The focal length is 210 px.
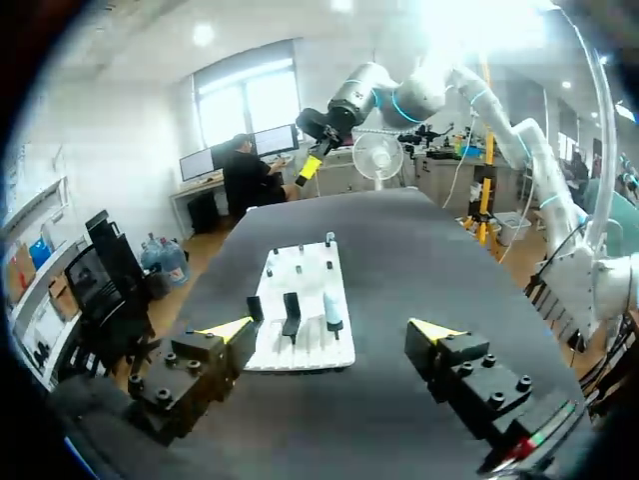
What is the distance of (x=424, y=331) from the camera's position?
0.09 m

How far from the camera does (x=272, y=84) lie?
220.2 centimetres

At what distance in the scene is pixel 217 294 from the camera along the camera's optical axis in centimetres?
37.9

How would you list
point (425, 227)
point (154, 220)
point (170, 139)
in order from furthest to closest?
point (170, 139), point (154, 220), point (425, 227)

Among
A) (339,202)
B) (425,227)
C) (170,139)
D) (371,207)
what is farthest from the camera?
(170,139)

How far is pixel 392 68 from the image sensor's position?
196.5 cm

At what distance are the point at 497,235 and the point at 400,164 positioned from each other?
1071 mm

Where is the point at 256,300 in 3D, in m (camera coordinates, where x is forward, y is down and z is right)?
(0.297, 0.085, -0.110)

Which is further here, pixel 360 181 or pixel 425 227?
pixel 360 181

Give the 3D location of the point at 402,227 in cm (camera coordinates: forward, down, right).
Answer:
(51.0, -4.3, 18.8)

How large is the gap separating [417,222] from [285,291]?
38.4 cm

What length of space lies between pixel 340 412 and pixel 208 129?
3.50 meters

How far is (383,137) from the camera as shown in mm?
1159

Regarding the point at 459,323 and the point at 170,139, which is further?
the point at 170,139

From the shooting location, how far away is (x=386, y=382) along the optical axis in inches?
7.87

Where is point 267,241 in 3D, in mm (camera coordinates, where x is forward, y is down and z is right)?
(547, -8, -165)

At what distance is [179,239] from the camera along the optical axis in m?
2.36

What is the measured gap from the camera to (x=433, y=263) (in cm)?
37.2

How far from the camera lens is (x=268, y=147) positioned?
2.29 metres

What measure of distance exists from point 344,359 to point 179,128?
3.56 m

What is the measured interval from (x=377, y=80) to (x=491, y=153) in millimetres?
766

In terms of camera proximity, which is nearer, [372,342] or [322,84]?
[372,342]

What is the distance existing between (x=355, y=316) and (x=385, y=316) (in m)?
0.04
